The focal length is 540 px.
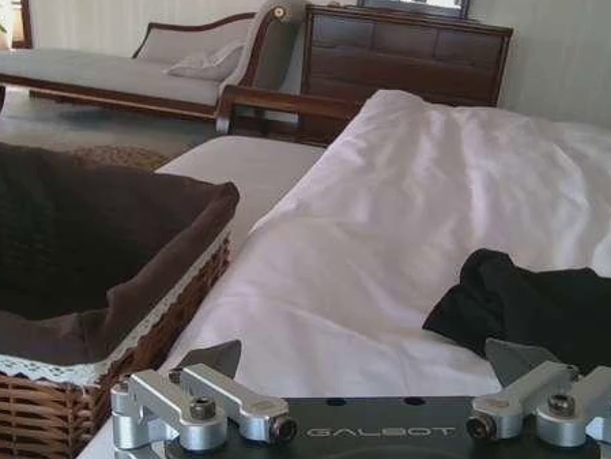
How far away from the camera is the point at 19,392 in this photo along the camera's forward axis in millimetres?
367

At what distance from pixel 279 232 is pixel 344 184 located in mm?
205

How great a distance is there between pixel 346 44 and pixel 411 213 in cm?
248.8

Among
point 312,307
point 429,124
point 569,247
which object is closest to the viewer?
point 312,307

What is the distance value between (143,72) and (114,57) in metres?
0.564

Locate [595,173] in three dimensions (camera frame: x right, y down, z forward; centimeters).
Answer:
(55.1, -10.6, 98.7)

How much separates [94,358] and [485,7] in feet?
11.059

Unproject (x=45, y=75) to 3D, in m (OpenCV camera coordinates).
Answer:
(-1.469, -0.872, 3.104)

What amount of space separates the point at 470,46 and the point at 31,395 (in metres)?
2.903

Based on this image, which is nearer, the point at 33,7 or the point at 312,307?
the point at 312,307

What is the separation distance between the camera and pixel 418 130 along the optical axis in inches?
46.17

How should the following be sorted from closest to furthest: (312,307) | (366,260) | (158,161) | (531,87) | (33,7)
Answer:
(312,307) < (366,260) < (158,161) < (531,87) < (33,7)

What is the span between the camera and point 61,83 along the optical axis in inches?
122.08

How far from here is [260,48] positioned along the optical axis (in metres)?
2.821

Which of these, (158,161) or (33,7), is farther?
(33,7)

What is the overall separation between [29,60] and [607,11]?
3.355 metres

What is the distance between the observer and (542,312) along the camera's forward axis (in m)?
0.455

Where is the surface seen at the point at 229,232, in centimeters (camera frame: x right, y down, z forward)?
(-8.2, 0.3, 59.2)

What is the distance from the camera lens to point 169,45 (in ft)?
11.355

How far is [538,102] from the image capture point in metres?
3.274

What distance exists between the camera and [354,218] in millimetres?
612

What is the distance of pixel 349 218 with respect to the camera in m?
0.607

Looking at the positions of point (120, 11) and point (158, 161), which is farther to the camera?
point (120, 11)
